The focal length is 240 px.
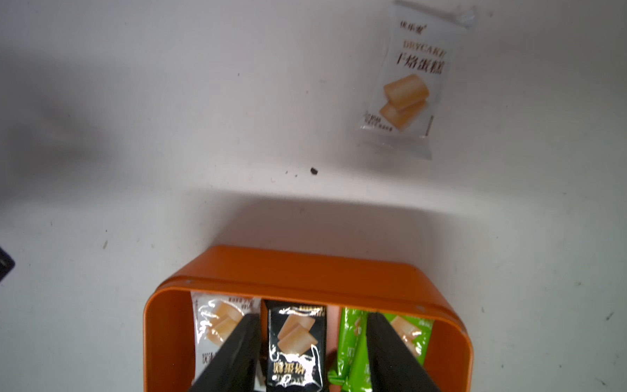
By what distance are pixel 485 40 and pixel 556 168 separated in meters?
0.096

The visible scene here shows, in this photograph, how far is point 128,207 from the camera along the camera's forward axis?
0.616 feet

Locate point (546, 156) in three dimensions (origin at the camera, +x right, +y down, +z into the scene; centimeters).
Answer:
(16.0, -2.6, 16.4)

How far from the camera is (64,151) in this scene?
185 millimetres

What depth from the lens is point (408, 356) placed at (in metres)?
0.072

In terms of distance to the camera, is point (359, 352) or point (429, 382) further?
point (359, 352)

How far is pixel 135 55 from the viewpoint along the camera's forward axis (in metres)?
0.173

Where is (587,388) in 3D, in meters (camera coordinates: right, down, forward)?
(0.207, 0.136, 0.184)

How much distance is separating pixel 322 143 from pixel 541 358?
0.738 ft

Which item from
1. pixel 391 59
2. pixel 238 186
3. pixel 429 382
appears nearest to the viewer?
pixel 429 382

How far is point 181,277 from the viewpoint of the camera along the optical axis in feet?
0.462

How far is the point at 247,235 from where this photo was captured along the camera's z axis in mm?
185

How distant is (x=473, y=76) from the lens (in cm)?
16.0

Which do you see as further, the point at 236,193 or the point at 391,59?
the point at 236,193

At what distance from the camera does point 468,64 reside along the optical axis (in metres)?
0.160

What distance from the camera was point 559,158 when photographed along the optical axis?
16.4 centimetres

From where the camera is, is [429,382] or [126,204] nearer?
[429,382]

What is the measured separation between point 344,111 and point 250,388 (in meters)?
0.154

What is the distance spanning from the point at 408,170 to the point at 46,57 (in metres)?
0.288

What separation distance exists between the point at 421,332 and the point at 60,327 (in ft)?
0.980

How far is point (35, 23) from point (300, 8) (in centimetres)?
20.4

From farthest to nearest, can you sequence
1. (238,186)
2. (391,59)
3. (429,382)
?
(238,186), (391,59), (429,382)

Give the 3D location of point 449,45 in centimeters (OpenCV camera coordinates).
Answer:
(9.0, -9.3, 15.6)
